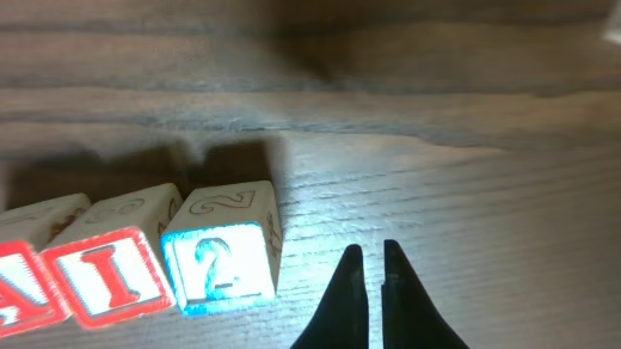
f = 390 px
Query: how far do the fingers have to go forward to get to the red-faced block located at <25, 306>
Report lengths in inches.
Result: About 0.4in, forward only.
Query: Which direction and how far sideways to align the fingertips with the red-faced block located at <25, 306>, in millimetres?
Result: 99mm left, roughly.
